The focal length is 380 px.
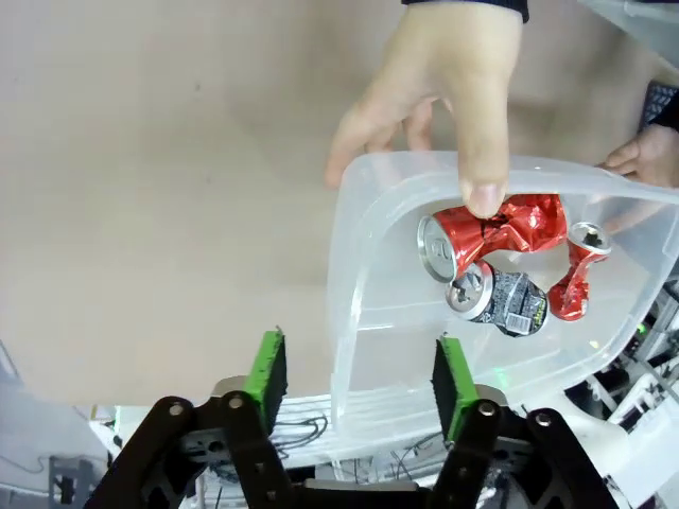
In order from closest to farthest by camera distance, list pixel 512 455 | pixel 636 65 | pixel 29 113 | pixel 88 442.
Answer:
pixel 512 455 → pixel 29 113 → pixel 636 65 → pixel 88 442

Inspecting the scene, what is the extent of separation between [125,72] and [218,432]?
1.030 ft

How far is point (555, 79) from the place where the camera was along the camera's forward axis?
1.207ft

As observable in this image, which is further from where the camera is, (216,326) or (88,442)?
(88,442)

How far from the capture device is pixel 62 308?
1.223 feet

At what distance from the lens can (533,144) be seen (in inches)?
16.18

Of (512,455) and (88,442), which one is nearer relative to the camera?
(512,455)

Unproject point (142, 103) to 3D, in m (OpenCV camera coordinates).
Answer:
(-0.174, -0.139, 0.290)

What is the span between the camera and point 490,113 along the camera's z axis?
157 mm

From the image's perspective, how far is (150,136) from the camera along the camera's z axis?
308 mm

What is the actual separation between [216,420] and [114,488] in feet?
0.12

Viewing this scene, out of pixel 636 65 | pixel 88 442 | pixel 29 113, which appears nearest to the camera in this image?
pixel 29 113

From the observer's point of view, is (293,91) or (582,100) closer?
(293,91)

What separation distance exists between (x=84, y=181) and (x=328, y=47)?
0.26m

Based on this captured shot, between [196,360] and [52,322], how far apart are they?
0.648 feet

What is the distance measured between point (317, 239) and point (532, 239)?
224 millimetres

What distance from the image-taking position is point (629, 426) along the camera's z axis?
1.39m

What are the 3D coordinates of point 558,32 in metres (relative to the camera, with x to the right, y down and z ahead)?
(0.251, -0.261, 0.335)

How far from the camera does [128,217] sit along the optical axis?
1.128 ft

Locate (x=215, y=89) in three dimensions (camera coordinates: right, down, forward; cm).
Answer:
(-10.8, -15.0, 30.3)

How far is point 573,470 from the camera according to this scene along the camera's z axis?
74 millimetres

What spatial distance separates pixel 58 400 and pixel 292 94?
54.0 cm

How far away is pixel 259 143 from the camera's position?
1.116 ft
